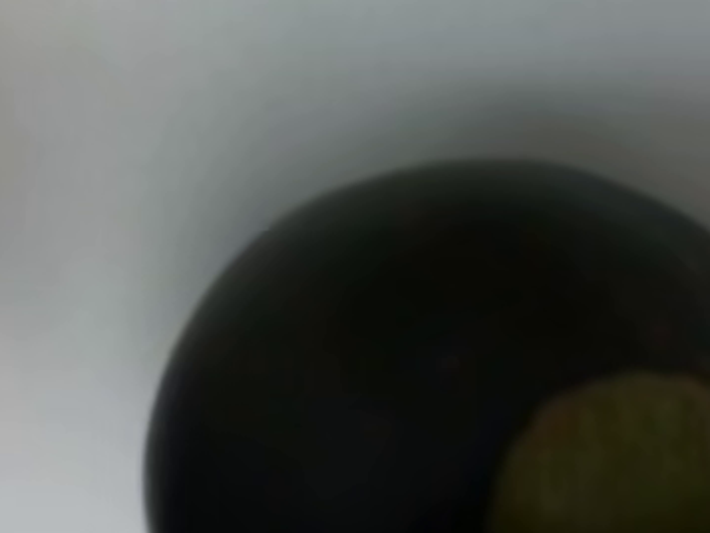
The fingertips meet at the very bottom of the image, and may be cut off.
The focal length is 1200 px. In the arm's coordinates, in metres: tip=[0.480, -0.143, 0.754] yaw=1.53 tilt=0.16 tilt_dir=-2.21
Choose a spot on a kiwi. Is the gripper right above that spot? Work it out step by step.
Kiwi: at (649, 502)
Spot straight below the gripper: (458, 406)
Error right in the image: about 0.017 m
Error up in the image: about 0.020 m (measured parallel to the ground, though from here the point appears below the landing spot)
Image right, in the arm's axes = (cos(yaw), sin(yaw)) = (cos(1.53), sin(1.53)) = (0.041, 0.999)
Image up, in the arm's axes = (-sin(yaw), cos(yaw)) = (-0.999, 0.041)
Move = error right * image right + error up * image up = 0.017 * (0.041, 0.999) + 0.020 * (-0.999, 0.041) = (-0.019, 0.018) m
New position = tip + move = (0.480, -0.143) + (-0.019, 0.018) = (0.461, -0.125) m
Length of the move = sqrt((-0.019)^2 + 0.018^2) = 0.026 m
Lined up (within 0.02 m)? 0.026 >= 0.02, so no
